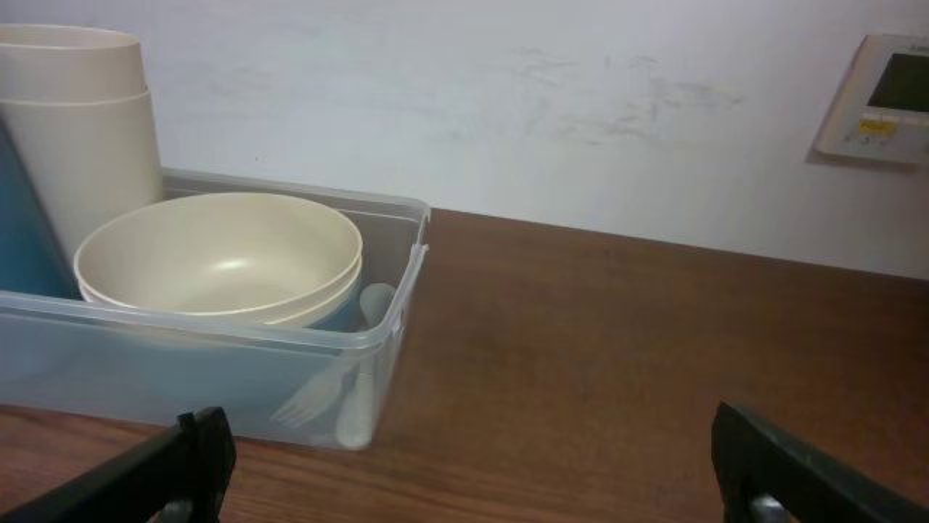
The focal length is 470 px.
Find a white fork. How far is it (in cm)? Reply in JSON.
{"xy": [314, 392], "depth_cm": 25.8}
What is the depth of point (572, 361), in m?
0.384
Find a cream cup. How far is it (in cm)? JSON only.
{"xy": [80, 131], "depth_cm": 28.5}
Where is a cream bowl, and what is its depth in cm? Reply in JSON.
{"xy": [218, 260], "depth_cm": 37.8}
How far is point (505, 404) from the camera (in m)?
0.336
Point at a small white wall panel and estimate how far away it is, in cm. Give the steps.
Position in the image: (881, 95)
Edges: (871, 158), (880, 34)
Apparent size = √((880 − 871)² + (158 − 34)²) = 124 px
Actual size ≈ 13.0 cm
Distance from the camera = focal length × actual size ÷ apparent size = 470 × 13.0 ÷ 124 = 49.3 cm
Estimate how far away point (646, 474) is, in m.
0.295
